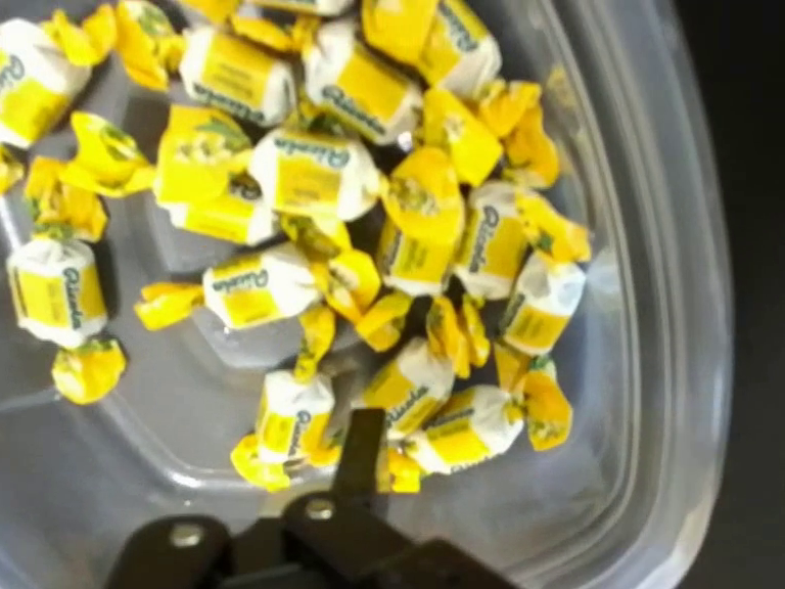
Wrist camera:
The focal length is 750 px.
Is the width of the yellow-and-white candy at (58,300) above 30 mm? Yes or no?
No
